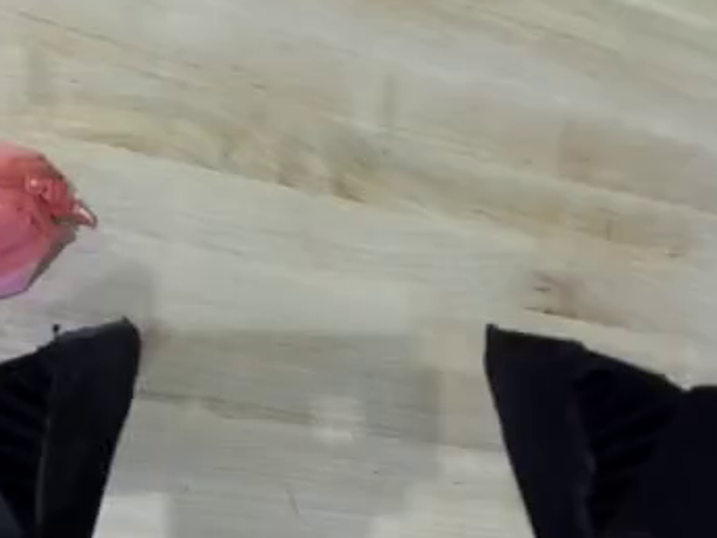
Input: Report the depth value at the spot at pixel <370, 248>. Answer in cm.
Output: 46.3 cm from the camera.
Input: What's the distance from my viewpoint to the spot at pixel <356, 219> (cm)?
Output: Roughly 46.3 cm.
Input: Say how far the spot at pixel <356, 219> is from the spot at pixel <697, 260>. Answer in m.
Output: Around 0.244 m.
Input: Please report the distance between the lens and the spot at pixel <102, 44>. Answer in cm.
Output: 43.1 cm.
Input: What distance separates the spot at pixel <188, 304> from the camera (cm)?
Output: The spot at pixel <188, 304> sits about 42.4 cm away.
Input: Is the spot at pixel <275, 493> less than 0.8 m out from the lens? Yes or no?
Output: yes
